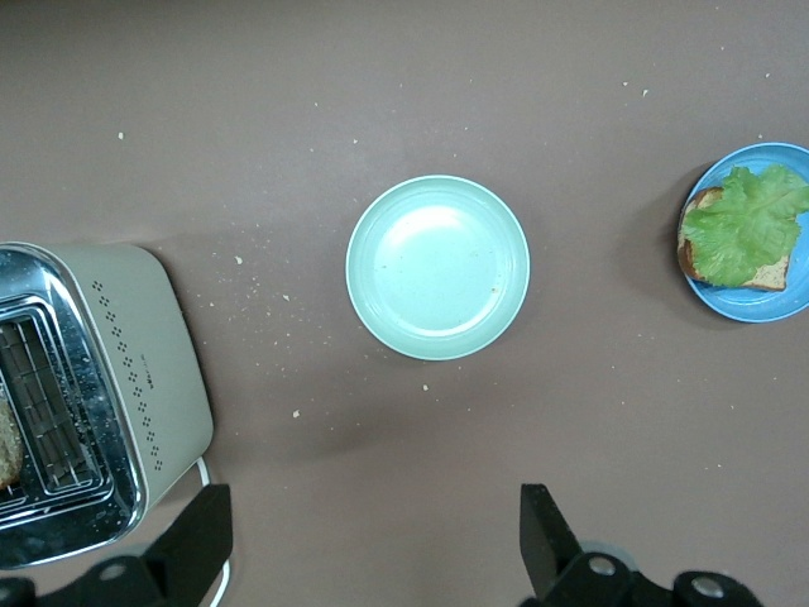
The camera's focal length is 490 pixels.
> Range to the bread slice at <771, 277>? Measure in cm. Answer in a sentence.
In camera coordinates, the bread slice at <771, 277> has a depth of 54.0 cm.
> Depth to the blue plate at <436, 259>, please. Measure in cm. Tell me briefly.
The depth of the blue plate at <436, 259> is 54.3 cm.
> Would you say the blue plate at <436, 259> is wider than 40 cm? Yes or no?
no
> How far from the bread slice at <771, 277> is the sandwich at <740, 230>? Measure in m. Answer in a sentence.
The vector from the sandwich at <740, 230> to the bread slice at <771, 277> has a length of 0.083 m.
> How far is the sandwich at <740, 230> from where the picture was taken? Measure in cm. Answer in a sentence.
The sandwich at <740, 230> appears at a camera distance of 50.4 cm.
